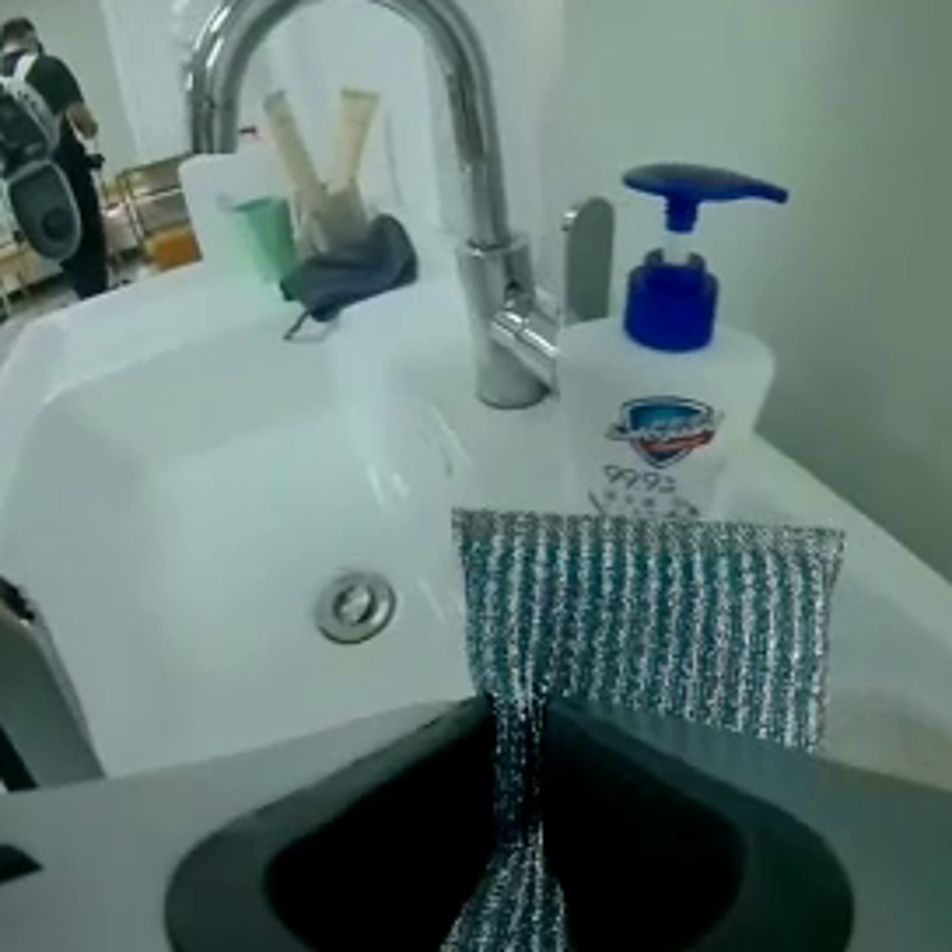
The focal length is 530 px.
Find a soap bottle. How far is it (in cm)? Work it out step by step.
Pixel: (663, 393)
Edges: (561, 332), (764, 348)
Size in the image = √((764 - 561)² + (348 - 332)²) = 204 px
True size ≈ 7.1 cm
Distance = focal length · true size / size in the image = 530 · 7.1 / 204 = 18.4 cm
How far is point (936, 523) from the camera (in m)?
0.282
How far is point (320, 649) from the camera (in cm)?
37.3
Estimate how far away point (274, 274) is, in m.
0.579
